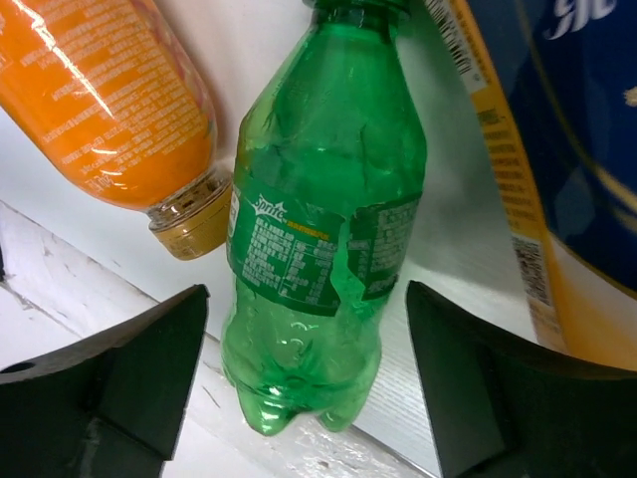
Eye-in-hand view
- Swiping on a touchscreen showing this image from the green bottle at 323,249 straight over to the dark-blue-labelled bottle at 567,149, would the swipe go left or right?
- Right.
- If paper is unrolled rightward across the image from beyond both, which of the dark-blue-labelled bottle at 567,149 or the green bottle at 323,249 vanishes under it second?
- The dark-blue-labelled bottle.
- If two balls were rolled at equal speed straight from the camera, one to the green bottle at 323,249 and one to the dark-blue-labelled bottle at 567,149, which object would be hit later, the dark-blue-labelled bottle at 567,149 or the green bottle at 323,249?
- The green bottle.
